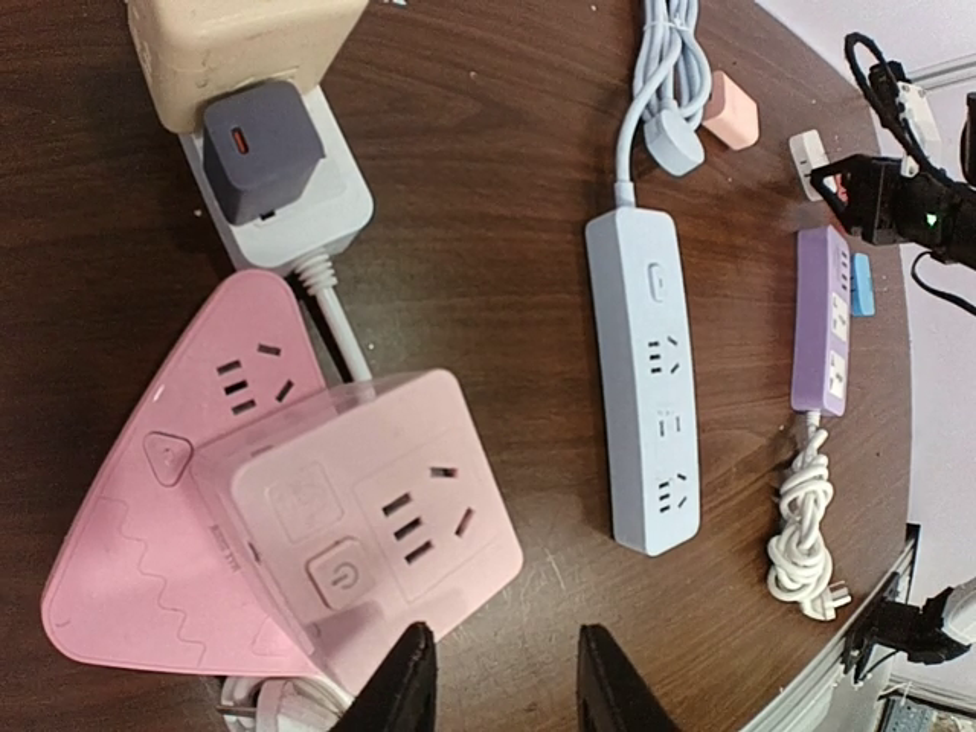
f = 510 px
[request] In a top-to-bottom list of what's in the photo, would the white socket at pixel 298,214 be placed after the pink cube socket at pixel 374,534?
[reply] no
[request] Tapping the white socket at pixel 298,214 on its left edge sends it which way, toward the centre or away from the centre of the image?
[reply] toward the centre
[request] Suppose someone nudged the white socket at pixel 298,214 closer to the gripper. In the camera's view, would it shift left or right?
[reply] right
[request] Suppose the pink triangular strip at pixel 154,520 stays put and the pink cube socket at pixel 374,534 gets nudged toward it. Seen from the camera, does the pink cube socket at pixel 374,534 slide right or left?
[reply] left
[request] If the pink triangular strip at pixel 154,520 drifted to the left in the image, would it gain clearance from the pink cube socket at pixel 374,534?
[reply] yes
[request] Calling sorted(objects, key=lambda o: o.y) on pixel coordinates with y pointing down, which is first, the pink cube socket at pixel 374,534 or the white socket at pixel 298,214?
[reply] the white socket
